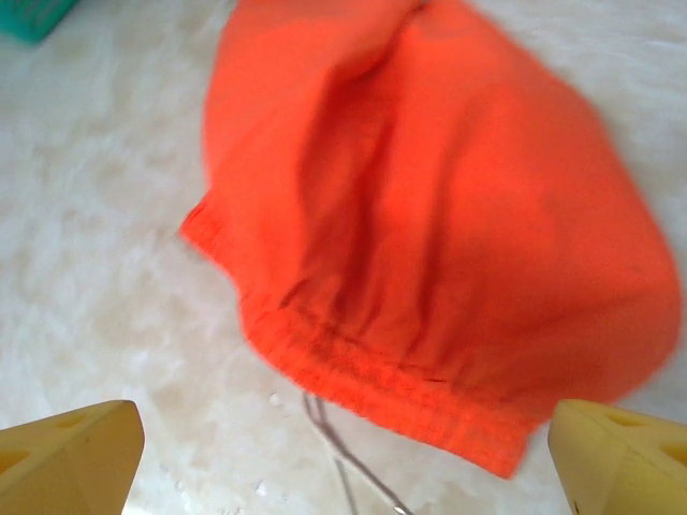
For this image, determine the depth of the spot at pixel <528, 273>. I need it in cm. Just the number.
24.9
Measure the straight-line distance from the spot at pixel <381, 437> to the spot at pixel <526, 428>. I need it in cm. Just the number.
8.5
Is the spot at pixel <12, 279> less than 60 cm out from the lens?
Yep
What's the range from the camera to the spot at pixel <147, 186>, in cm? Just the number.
37.1
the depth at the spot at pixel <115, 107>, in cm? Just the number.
41.6
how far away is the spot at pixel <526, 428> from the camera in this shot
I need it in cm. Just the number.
23.3
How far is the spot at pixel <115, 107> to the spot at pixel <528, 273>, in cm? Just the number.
40.8
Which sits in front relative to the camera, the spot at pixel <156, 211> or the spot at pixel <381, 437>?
spot at pixel <381, 437>
